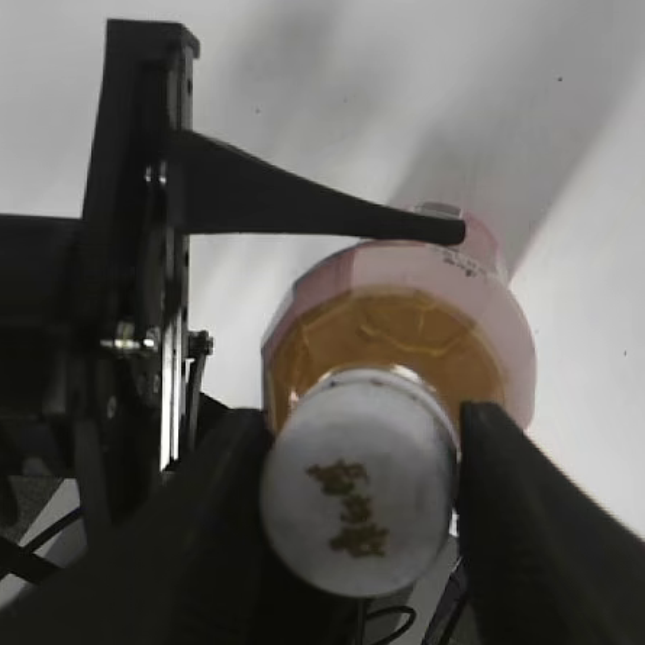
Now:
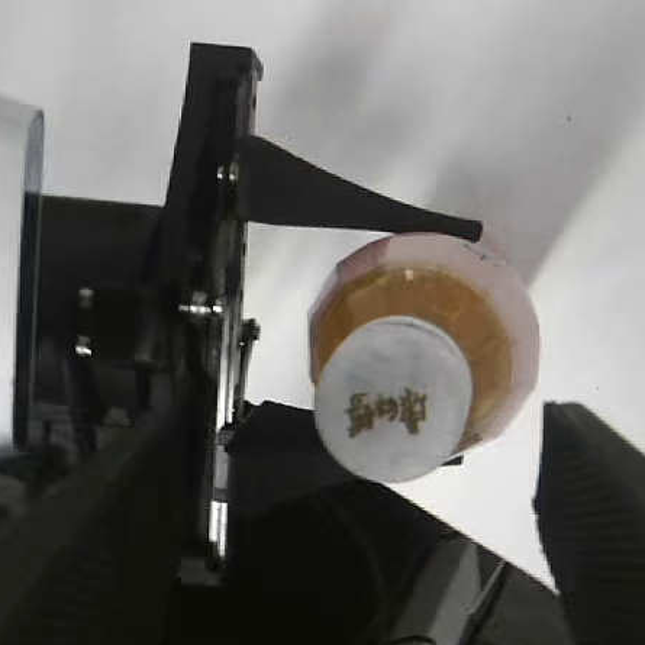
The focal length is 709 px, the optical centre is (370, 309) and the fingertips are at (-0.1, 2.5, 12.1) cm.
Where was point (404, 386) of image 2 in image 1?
[366, 493]
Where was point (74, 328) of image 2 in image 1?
out of view
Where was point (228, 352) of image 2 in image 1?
[171, 379]
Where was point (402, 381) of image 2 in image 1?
[364, 486]
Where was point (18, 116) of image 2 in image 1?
out of view
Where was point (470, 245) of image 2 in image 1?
[453, 256]
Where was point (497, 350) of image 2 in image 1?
[490, 389]
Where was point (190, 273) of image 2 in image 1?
[118, 293]
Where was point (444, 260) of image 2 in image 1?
[422, 282]
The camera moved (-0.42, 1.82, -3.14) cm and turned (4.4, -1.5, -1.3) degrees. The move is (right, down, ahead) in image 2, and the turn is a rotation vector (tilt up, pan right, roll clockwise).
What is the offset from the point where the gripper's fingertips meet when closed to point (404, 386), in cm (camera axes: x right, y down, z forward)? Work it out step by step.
In image 1: (366, 493)
Lens distortion: small
With the camera's turn undone = (366, 493) rotated by (-4.4, 1.5, 1.3) degrees = (380, 553)
Shift in y = 553 − 386 = 167 px
Pixels from centre = 553 − 309 = 244 px
Depth = (focal length × move down − pixels from centre × move ahead) ÷ shift = (709 × 1.82 − 244 × (-3.14)) ÷ 167 = (1290.38 − (-766.16)) ÷ 167 = 2056.54 ÷ 167 = 12.3 cm
Right of the camera = (x − centre x) × depth ÷ focal length = (404 − 370) × 12.3 ÷ 709 = 0.6 cm
Down from the camera = (y − centre y) × depth ÷ focal length = (386 − 309) × 12.3 ÷ 709 = 1.3 cm
From the fingertips = (right, down, depth) − fingertips = (0.6, 1.3, 12.3) − (-0.1, 2.5, 12.1) = (0.7, -1.2, 0.2) cm
Between the fingers? maybe
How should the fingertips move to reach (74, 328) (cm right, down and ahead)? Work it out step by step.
In image 1: out of view, so can't triangulate
Estimated depth ≈ 17.6 cm
Right of the camera = (x − centre x) × depth ÷ focal length = (74 − 370) × 17.6 ÷ 709 = -7.3 cm
Down from the camera = (y − centre y) × depth ÷ focal length = (328 − 309) × 17.6 ÷ 709 = 0.5 cm
From the fingertips = (right, down, depth) − fingertips = (-7.3, 0.5, 17.6) − (-0.1, 2.5, 12.1) = (-7.2, -2.0, 5.5) cm
Between the fingers? no
